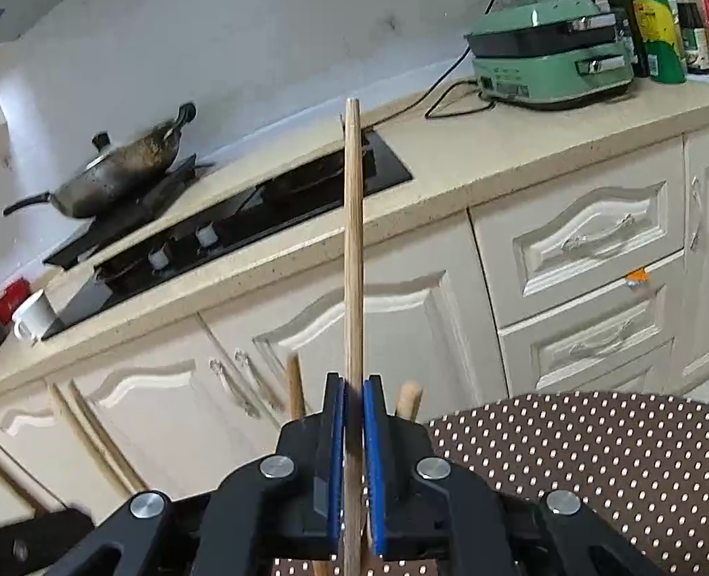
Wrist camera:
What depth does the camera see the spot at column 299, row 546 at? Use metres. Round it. Somewhere near 0.06 m.
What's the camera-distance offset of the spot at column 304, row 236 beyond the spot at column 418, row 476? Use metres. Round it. 0.45 m behind.
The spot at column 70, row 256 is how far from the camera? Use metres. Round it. 0.64 m.
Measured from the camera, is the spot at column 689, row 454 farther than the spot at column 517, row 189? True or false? False.
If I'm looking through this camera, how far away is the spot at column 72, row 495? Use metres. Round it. The depth is 0.82 m.
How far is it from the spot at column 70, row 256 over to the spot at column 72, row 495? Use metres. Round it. Just about 0.68 m.
